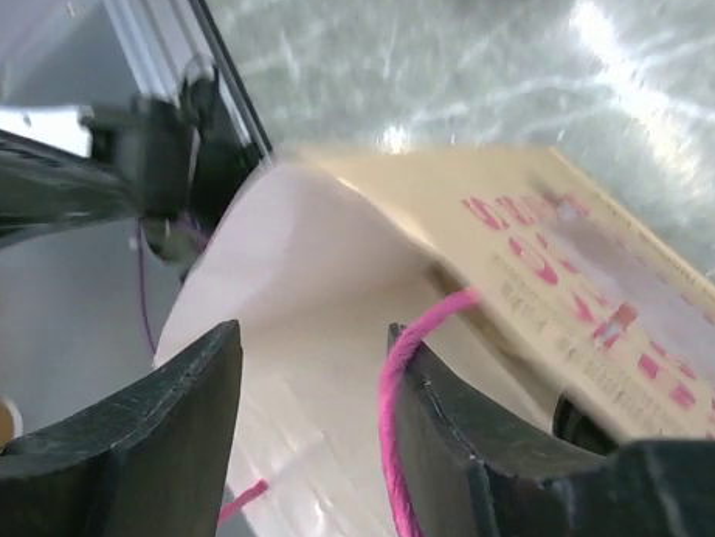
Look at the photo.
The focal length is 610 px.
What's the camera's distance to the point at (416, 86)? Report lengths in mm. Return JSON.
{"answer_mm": 474}

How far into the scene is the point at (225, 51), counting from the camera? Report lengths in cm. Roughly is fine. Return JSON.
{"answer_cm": 55}

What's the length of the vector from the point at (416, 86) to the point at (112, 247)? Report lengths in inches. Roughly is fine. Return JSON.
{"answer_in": 14}

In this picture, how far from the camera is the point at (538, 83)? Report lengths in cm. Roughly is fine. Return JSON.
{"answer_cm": 43}

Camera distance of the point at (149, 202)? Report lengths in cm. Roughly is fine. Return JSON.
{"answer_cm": 42}

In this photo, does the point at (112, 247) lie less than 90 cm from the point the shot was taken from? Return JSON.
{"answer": true}

